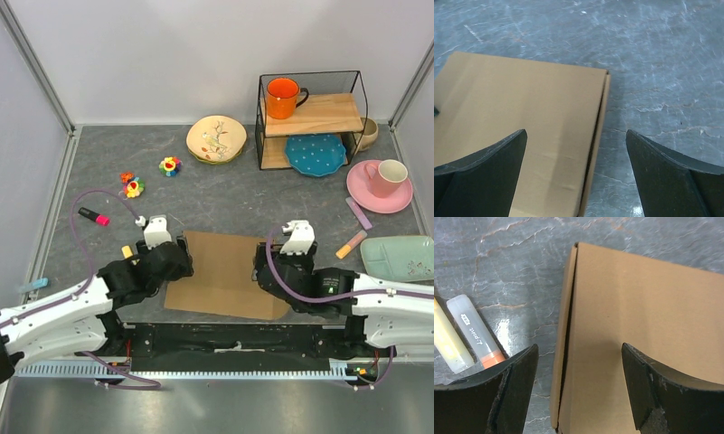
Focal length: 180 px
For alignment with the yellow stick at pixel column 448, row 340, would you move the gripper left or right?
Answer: Left.
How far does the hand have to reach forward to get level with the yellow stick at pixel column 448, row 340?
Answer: 2.8 cm.
